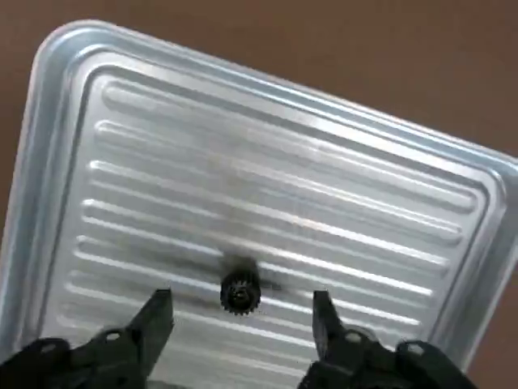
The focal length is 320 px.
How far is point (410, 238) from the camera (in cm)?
17.3
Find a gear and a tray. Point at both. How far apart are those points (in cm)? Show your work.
Gear: at (239, 295), depth ≈ 16.1 cm
Tray: at (171, 161), depth ≈ 15.8 cm
Gap in the image plane ≈ 7.6 cm
Depth gap = 16.1 - 15.8 = 0.3 cm
Distance = √(gap in the image plane² + depth gap²) = √(7.6² + 0.3²) = 7.6 cm
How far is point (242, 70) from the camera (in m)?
0.144
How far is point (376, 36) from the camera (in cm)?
15.5
